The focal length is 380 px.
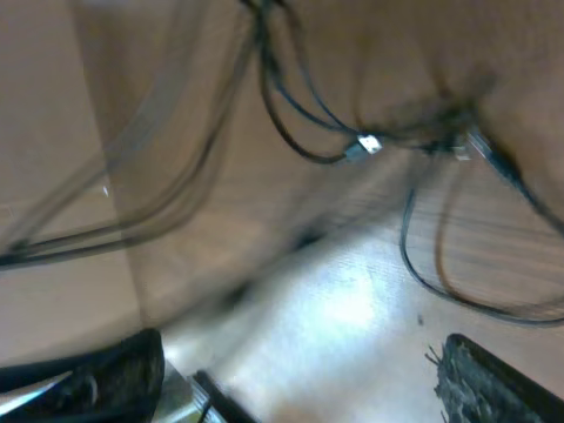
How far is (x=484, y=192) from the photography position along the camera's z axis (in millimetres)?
195

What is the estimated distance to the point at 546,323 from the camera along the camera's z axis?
0.184 m

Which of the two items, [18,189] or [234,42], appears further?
[18,189]

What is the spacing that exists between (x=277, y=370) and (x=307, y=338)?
97 millimetres

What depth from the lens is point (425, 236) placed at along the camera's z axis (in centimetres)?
23.2

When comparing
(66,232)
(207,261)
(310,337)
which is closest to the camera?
(310,337)

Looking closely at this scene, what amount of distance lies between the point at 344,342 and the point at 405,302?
0.090 m

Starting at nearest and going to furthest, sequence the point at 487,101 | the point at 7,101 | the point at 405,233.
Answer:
1. the point at 487,101
2. the point at 405,233
3. the point at 7,101

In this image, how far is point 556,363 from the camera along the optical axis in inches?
7.28

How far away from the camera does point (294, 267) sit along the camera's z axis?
36.4cm

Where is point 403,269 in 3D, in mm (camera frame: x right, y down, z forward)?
(83, 39, 254)

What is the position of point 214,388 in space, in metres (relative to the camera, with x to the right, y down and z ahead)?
(-0.112, 0.296, 0.644)

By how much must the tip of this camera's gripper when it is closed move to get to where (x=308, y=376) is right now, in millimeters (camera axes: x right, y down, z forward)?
(22, 136, 298)

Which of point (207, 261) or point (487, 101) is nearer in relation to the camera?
point (487, 101)

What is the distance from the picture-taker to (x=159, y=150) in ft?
1.945

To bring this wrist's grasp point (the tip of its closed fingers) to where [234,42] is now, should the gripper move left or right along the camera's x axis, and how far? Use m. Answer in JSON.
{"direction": "left", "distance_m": 0.049}

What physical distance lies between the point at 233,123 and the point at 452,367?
34.4cm

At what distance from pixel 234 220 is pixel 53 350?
0.695 m

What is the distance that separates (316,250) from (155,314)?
0.656m

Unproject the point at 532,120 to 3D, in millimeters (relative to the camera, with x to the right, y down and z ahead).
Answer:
(117, -42, 169)

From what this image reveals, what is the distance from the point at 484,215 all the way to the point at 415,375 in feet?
0.445

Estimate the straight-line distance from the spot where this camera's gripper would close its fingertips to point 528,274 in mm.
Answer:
151

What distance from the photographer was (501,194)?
0.619 ft

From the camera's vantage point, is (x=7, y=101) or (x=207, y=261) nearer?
(x=207, y=261)

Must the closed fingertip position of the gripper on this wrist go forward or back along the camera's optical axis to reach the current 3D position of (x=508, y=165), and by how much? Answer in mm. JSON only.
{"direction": "forward", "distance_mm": 87}

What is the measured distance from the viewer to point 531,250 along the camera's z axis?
0.182 m

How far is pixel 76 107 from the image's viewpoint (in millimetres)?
861
